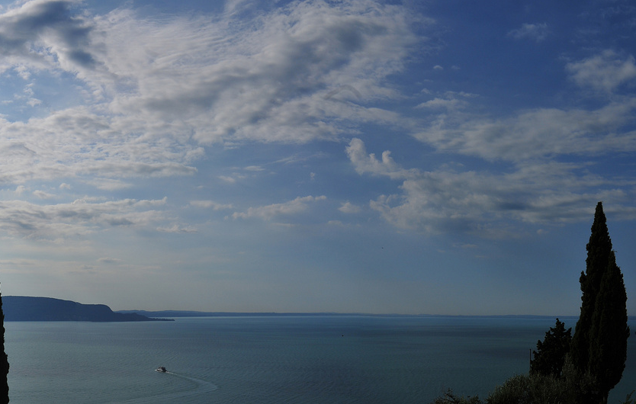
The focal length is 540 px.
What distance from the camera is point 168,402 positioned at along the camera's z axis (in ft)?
227

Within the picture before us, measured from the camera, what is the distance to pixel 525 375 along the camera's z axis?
1813cm

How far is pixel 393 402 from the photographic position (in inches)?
2422

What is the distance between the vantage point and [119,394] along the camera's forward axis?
74776 millimetres
